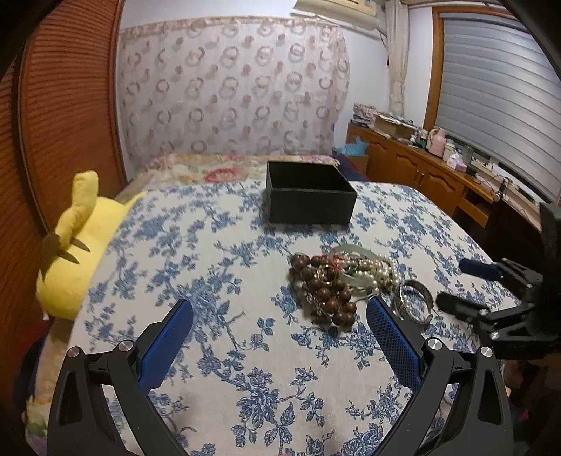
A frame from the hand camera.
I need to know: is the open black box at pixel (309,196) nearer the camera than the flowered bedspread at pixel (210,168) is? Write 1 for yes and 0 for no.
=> 1
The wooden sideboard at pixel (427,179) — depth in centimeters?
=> Its depth is about 124.4 centimetres.
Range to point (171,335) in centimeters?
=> 8.0 centimetres or so.
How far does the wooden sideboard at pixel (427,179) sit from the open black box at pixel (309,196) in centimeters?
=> approx 144.2 centimetres
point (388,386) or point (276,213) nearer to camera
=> That's point (388,386).
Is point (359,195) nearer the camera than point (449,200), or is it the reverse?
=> Should be point (359,195).
